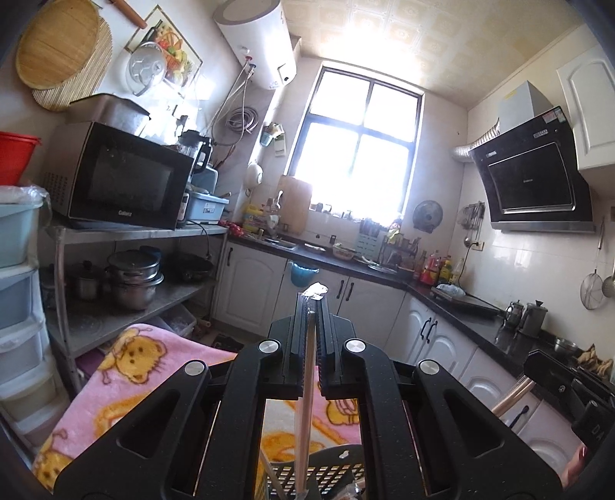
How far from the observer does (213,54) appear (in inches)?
42.98

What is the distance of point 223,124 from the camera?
61.52 inches

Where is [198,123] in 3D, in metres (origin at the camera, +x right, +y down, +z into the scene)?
(-0.730, -0.821, 1.322)

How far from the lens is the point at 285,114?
2002 millimetres

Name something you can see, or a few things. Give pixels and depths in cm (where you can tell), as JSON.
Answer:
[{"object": "thin wooden chopstick", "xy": [307, 389]}, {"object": "metal rack", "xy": [127, 230], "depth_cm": 59.5}, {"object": "dark slotted utensil basket", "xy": [338, 467]}, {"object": "pink cartoon blanket", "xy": [127, 385], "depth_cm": 29.7}]

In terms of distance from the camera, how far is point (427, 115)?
1950 mm

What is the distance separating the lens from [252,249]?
1.519 metres

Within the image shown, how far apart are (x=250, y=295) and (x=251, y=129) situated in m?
1.232

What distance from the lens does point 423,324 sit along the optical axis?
3.755 ft

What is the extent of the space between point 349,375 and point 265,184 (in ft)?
6.799

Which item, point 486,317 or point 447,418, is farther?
point 486,317

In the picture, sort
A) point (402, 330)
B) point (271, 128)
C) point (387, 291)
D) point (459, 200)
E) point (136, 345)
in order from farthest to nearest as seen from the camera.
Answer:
point (459, 200)
point (271, 128)
point (387, 291)
point (402, 330)
point (136, 345)

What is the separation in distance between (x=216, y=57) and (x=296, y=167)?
124.7cm

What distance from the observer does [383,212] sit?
2.100 m

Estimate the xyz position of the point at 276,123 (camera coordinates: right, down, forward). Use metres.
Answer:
(-0.261, -1.051, 1.849)

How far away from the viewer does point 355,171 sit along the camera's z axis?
2.112 m

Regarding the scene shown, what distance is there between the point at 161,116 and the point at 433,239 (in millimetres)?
2272

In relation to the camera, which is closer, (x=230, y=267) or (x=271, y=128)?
(x=230, y=267)
